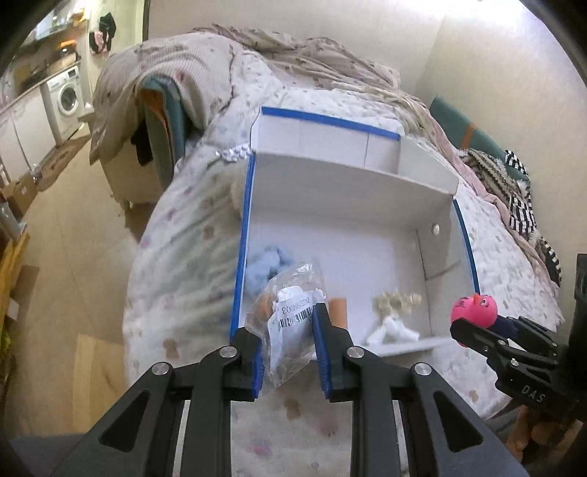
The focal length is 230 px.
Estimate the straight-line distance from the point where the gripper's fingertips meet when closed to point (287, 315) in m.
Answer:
0.024

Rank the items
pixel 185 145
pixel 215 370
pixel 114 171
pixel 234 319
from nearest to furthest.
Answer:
pixel 215 370
pixel 234 319
pixel 185 145
pixel 114 171

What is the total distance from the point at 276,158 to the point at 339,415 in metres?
0.345

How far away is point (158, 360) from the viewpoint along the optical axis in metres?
0.232

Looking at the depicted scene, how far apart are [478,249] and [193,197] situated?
734 mm

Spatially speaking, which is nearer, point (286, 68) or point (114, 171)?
point (114, 171)

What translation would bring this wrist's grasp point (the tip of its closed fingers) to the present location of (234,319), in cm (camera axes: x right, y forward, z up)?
(-4.8, 5.2, -2.5)

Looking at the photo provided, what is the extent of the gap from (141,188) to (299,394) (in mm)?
937

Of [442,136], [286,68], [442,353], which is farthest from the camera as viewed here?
[286,68]

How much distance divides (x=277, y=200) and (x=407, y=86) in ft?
6.169

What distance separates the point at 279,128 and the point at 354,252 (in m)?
0.306

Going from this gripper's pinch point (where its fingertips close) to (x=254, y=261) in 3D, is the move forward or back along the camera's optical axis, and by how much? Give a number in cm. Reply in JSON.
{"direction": "forward", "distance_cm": 14.6}

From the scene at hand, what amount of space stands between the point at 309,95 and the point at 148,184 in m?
0.795

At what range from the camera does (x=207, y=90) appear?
428 mm

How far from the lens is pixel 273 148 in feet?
1.481

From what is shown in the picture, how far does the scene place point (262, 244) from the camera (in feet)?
1.122

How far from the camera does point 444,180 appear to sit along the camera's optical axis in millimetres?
333

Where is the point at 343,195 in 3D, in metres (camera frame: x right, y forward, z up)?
(0.079, 0.330, 0.082)

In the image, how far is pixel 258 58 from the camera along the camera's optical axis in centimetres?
75.1

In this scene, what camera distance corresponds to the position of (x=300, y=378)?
0.261 m

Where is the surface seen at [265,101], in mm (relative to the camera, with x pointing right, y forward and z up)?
(-94, 700, 547)

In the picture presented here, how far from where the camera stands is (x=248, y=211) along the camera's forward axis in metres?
0.227

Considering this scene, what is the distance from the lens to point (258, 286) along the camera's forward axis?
0.273 metres

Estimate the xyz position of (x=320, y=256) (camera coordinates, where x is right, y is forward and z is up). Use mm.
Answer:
(46, 349, -11)

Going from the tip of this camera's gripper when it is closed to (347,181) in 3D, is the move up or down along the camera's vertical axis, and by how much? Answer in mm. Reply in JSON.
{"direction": "up", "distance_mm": 131}

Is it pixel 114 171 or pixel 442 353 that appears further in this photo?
pixel 114 171

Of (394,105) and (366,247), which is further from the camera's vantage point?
(394,105)
